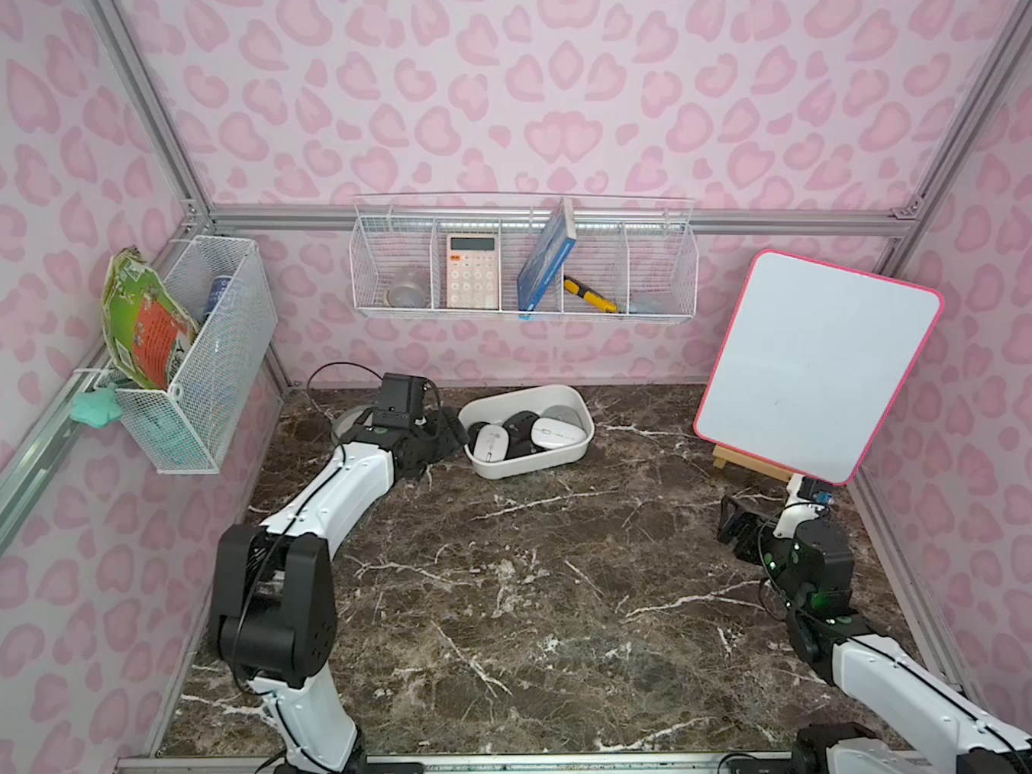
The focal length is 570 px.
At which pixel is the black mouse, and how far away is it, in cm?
(518, 426), 111.4 cm
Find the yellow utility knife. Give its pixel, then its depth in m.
(588, 295), 0.996 m
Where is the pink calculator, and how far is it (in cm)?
(472, 257), 96.2 cm
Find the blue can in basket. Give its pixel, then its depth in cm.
(219, 283), 89.5 cm
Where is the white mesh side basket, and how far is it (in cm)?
(191, 426), 74.4 cm
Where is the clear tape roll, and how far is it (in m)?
(402, 294), 0.996 m
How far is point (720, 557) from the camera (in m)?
0.971
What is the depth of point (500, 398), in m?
1.113
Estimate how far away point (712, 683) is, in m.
0.840
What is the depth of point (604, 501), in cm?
104.3
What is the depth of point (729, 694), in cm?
83.1
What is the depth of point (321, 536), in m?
0.516
